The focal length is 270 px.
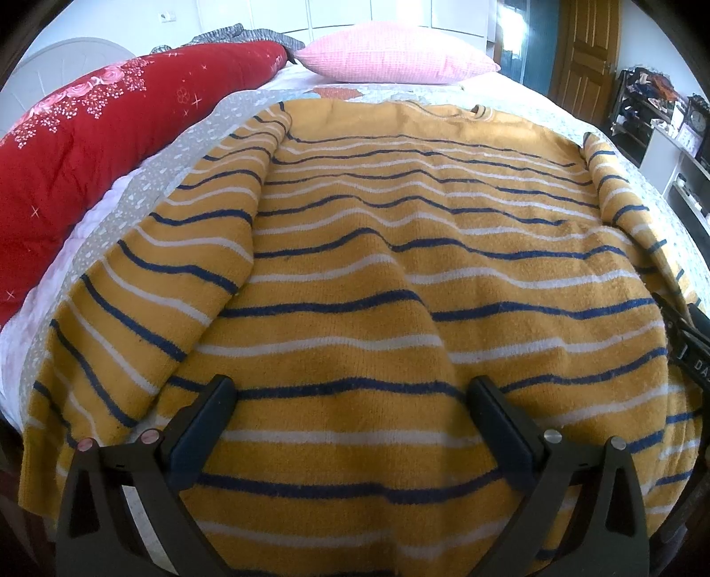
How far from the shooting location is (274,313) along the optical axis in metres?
0.12

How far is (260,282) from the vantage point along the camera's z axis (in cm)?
13.6

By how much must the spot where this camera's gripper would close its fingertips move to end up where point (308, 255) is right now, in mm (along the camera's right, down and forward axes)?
(-23, -57, 13)

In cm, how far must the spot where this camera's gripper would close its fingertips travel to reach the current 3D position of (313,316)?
3.4

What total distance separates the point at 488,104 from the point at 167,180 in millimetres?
514

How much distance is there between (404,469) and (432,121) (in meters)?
0.33

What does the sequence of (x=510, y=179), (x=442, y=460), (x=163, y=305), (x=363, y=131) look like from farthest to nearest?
(x=363, y=131)
(x=510, y=179)
(x=163, y=305)
(x=442, y=460)

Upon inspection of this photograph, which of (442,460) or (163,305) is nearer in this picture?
(442,460)

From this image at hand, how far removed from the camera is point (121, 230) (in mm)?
196

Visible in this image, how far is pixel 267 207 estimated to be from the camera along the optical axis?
17.9 cm

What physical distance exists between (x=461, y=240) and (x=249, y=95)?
0.54 meters

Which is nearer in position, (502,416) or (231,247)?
(502,416)

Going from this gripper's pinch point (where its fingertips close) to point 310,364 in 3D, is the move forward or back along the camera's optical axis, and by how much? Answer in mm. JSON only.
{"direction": "back", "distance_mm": 28}

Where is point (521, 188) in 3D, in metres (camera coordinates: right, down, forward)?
(0.143, -0.091, 0.183)

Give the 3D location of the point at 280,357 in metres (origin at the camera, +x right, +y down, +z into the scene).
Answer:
(-0.029, 0.025, 0.107)

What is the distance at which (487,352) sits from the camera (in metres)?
0.10

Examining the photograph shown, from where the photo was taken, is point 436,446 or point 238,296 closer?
point 436,446

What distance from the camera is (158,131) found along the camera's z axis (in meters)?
0.30

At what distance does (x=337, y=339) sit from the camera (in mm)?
106

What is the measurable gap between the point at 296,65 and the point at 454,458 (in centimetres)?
133.8

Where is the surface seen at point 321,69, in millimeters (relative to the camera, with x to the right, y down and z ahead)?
(-63, -475, 420)

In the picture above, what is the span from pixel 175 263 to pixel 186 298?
3.6cm

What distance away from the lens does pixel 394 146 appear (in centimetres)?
22.2

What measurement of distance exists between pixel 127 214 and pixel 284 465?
29.9 centimetres

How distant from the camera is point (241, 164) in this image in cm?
17.8

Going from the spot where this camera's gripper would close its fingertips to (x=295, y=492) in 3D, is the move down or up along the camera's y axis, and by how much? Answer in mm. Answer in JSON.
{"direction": "down", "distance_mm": 31}

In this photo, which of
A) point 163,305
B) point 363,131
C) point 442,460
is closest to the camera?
point 442,460
